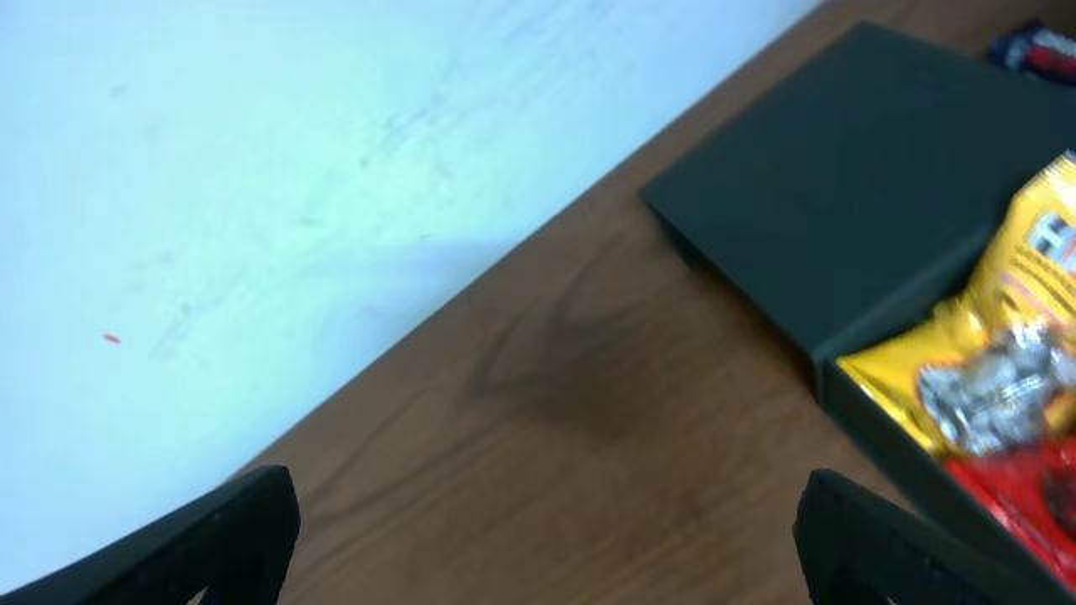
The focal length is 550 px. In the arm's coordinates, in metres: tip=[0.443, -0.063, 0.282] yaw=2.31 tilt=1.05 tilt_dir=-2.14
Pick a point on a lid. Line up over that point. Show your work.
Lid: at (838, 199)
Where the gripper would land: (741, 590)
Offset right in the image: about 0.100 m
Offset up in the image: about 0.201 m
Image right, in the arm's axes = (cos(yaw), sin(yaw)) = (cos(2.31), sin(2.31)) = (-0.674, 0.739)
Image up, in the arm's axes = (-sin(yaw), cos(yaw)) = (-0.739, -0.674)
Move = offset right * image right + offset up * image up = 0.100 * (-0.674, 0.739) + 0.201 * (-0.739, -0.674) = (-0.216, -0.062) m
Target = tip + move = (0.443, -0.063) + (-0.216, -0.062) = (0.227, -0.125) m
Distance to move = sqrt((-0.216)^2 + (-0.062)^2) = 0.225 m
Already lined up (within 0.02 m)? 0.225 >= 0.02, so no
